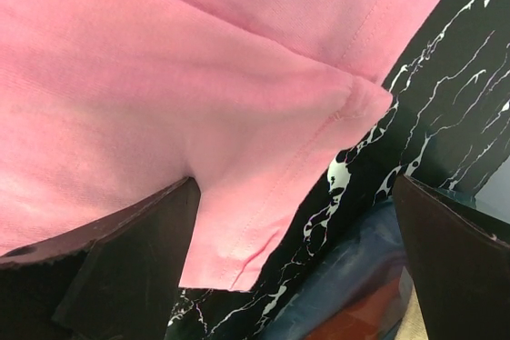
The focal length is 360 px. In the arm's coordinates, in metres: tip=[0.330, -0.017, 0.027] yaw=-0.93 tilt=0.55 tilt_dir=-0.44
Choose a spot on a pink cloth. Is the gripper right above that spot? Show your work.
Pink cloth: pixel (213, 48)
Spot straight below the gripper: (276, 164)
Offset right in the picture ≈ -0.021 m
Offset up in the picture ≈ 0.058 m
Picture right, in the arm's axes = (cos(yaw), sin(yaw)) = (cos(-0.93), sin(-0.93)) = (0.598, -0.802)
Picture up, in the arm's axes = (-sin(yaw), cos(yaw)) = (0.802, 0.598)
Move = offset right * picture right + offset up * picture up = -0.021 * (0.598, -0.802) + 0.058 * (0.802, 0.598) = (0.034, 0.052) m
Target = tip + move = (0.330, -0.017) + (0.034, 0.052) = (0.364, 0.035) m
Distance to move = sqrt(0.034^2 + 0.052^2) = 0.062 m
Lined up (within 0.02 m)? 0.062 >= 0.02, so no
